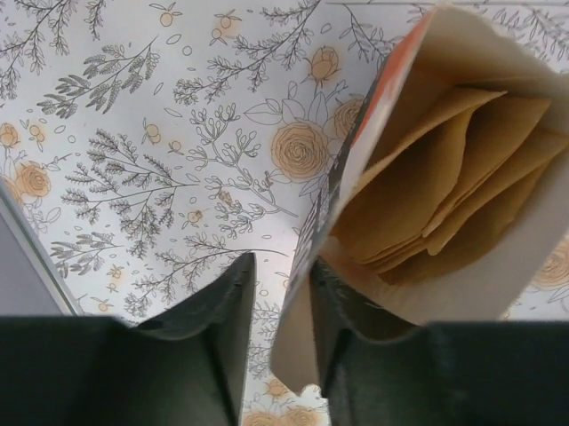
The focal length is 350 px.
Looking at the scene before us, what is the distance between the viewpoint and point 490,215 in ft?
0.395

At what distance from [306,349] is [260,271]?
149 millimetres

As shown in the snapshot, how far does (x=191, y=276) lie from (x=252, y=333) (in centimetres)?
7.0

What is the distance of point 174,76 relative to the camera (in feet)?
0.765

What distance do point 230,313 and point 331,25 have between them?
0.623 ft

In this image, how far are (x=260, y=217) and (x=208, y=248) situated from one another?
5.1 cm

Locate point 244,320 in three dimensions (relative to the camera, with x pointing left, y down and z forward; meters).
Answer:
(0.013, 0.032, 0.106)

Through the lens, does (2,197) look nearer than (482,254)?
No

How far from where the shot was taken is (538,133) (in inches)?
4.13

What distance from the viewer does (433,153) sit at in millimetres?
124

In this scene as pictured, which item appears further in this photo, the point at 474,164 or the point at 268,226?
the point at 268,226

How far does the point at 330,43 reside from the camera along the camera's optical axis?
21.0 cm

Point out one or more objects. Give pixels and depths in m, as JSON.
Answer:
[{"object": "coffee filters", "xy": [444, 177], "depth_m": 0.117}]

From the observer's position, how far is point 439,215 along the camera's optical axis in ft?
0.397

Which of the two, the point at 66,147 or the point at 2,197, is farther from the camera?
the point at 2,197

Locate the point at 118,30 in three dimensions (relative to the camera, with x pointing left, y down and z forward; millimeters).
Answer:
(112, -125, 230)

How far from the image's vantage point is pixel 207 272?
280 millimetres

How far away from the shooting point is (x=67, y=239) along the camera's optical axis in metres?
0.296
